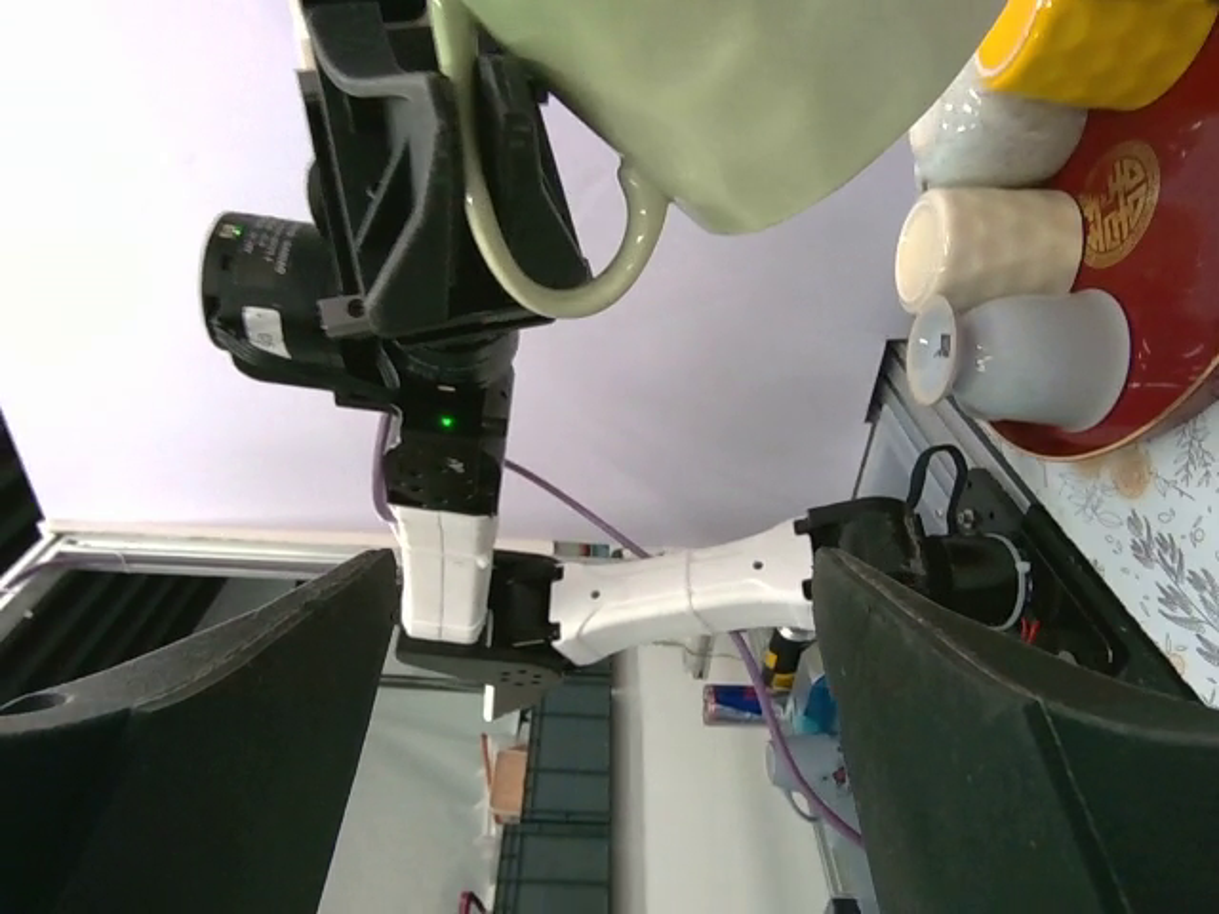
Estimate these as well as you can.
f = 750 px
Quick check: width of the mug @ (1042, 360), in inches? 2.8
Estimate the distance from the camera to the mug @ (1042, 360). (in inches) 16.4
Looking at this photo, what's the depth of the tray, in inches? 16.2
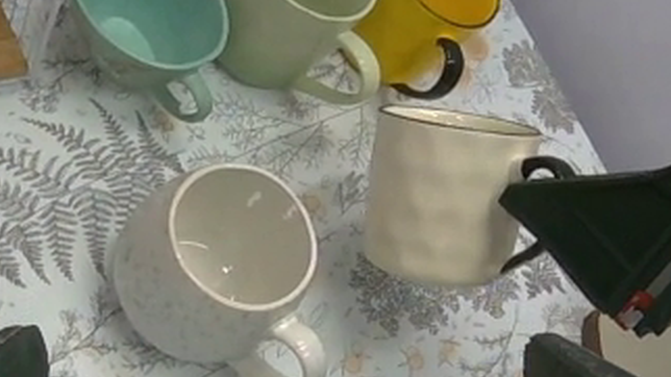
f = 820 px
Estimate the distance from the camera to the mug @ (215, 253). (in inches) 17.7
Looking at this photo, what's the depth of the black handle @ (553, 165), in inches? 16.3
